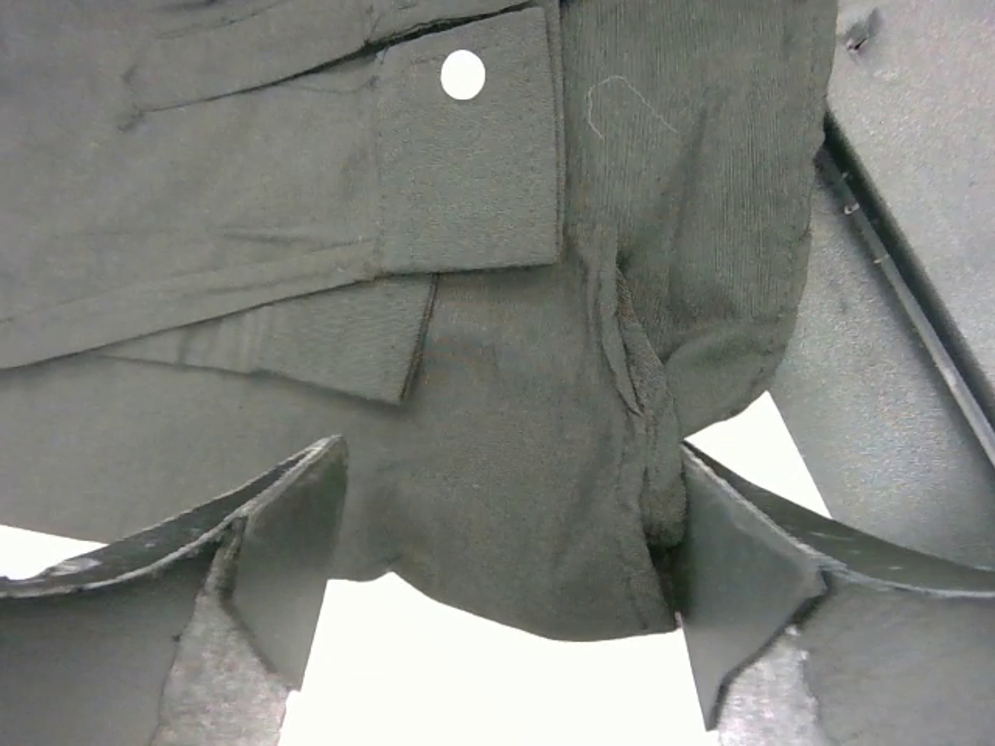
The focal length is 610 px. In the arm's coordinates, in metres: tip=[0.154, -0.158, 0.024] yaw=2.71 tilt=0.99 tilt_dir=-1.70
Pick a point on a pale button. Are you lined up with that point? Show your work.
Pale button: at (464, 73)
Spot straight below the gripper: (515, 448)
Gap right in the picture ~ -0.012 m
Gap up in the picture ~ 0.100 m
Picture right, in the arm's axes = (cos(yaw), sin(yaw)) = (cos(2.71), sin(2.71)) = (-0.908, 0.418)
Picture up, in the arm's axes = (-sin(yaw), cos(yaw)) = (-0.418, -0.908)
Move = gap right * picture right + gap up * picture up = -0.012 * (-0.908, 0.418) + 0.100 * (-0.418, -0.908) = (-0.031, -0.096) m
Target = tip + move = (0.154, -0.158) + (-0.031, -0.096) = (0.123, -0.254) m
Length of the move = sqrt((-0.031)**2 + (-0.096)**2) = 0.101 m
Lined up (within 0.02 m)? 0.101 >= 0.02, so no
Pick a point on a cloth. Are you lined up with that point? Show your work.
Cloth: at (571, 244)
Spot straight below the gripper: (515, 448)
Gap right in the picture ~ 0.014 m
Gap up in the picture ~ 0.053 m
Picture right, in the arm's axes = (cos(yaw), sin(yaw)) = (cos(2.71), sin(2.71)) = (-0.908, 0.418)
Picture up, in the arm's axes = (-sin(yaw), cos(yaw)) = (-0.418, -0.908)
Move = gap right * picture right + gap up * picture up = 0.014 * (-0.908, 0.418) + 0.053 * (-0.418, -0.908) = (-0.035, -0.042) m
Target = tip + move = (0.154, -0.158) + (-0.035, -0.042) = (0.119, -0.200) m
Length of the move = sqrt((-0.035)**2 + (-0.042)**2) = 0.055 m
Lined up (within 0.02 m)? 0.055 >= 0.02, so no
